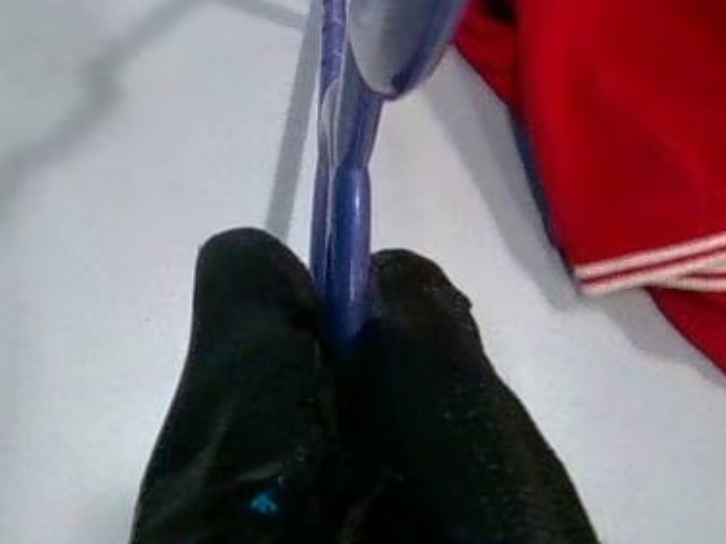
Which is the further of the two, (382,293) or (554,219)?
(554,219)

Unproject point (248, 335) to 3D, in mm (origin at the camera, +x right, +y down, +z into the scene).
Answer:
(-11, 6, 72)

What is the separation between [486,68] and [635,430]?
0.113m

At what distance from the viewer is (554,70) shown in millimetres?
224

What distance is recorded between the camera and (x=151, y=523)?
0.198ft

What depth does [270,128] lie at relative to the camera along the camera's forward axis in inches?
8.25

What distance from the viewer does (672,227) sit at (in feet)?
0.713

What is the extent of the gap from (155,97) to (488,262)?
0.339ft

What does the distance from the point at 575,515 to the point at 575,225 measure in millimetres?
169

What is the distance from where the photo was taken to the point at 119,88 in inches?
7.55

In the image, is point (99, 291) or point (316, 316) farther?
point (99, 291)

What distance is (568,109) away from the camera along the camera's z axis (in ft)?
0.738

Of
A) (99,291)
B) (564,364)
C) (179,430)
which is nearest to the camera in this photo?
(179,430)

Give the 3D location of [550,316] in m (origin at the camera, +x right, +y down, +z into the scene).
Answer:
(0.053, 0.012, 0.233)

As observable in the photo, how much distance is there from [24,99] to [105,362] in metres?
0.067

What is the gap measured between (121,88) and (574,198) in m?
0.127

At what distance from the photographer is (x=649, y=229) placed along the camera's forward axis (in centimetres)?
21.9

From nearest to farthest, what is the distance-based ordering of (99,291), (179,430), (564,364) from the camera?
(179,430) < (99,291) < (564,364)

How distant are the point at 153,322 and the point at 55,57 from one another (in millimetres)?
72

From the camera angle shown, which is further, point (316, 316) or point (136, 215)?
point (136, 215)

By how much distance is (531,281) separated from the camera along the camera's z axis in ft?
0.771

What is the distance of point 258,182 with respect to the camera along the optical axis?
0.663 feet

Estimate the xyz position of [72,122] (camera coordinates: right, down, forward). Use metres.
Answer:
(-0.071, -0.036, 0.182)
